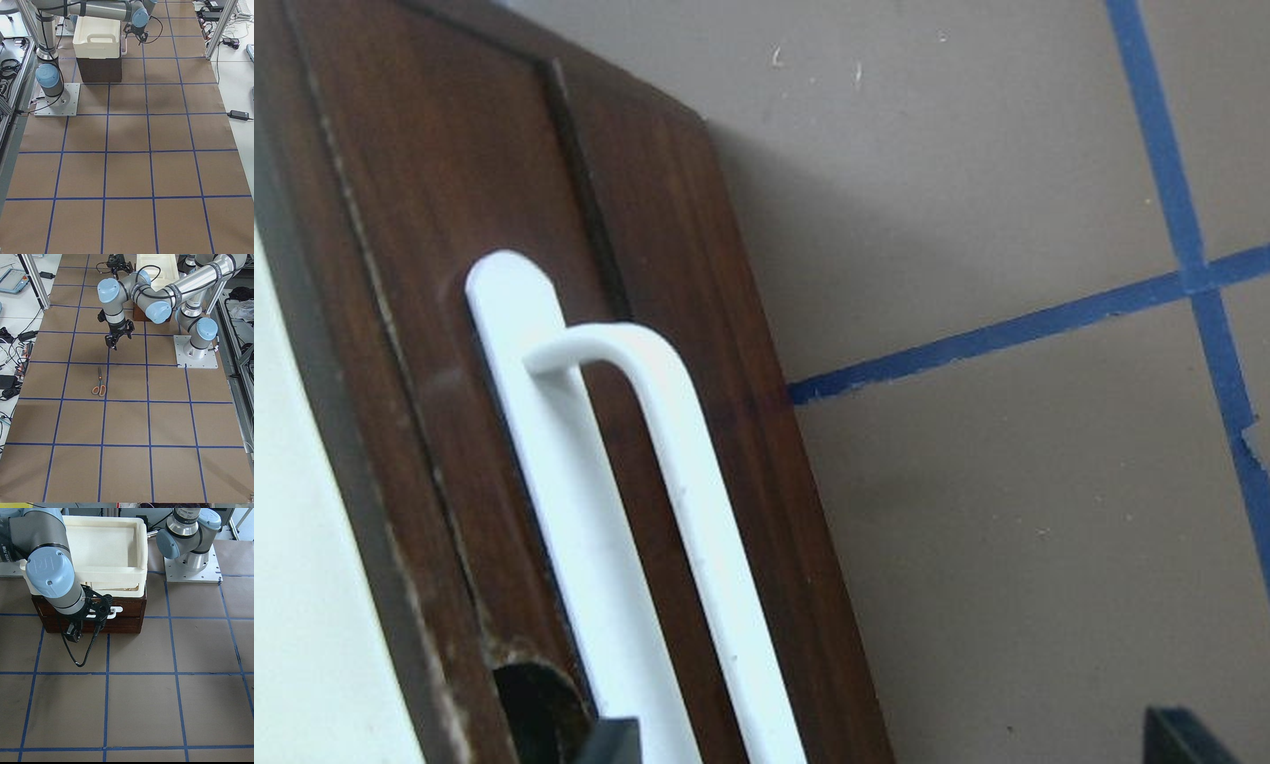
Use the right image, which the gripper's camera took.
how far left or right do the fingers have to go to be in line with the white handle at (x=638, y=589)
[A] 2.2 in to the left [B] 2.2 in to the right
[A] 2.2 in to the left
What distance separates the white handle at (x=638, y=589) from the camera?
[A] 16.3 in [B] 3.4 in [C] 7.5 in [D] 35.7 in
[C] 7.5 in
Find the gripper-frame vertical offset from the pointing axis to the white handle at (x=638, y=589).
0.7 in up
